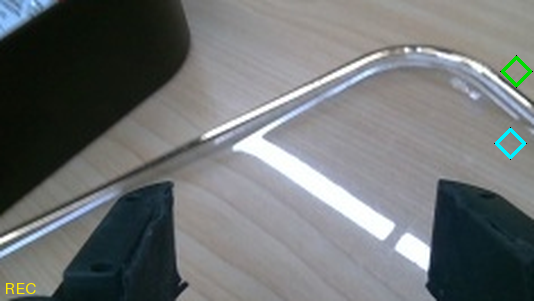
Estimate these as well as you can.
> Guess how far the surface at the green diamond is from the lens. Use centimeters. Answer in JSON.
{"estimate_cm": 21.8}
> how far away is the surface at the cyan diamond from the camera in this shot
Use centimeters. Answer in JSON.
{"estimate_cm": 19.4}
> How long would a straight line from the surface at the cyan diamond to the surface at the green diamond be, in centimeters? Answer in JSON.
{"estimate_cm": 4.2}
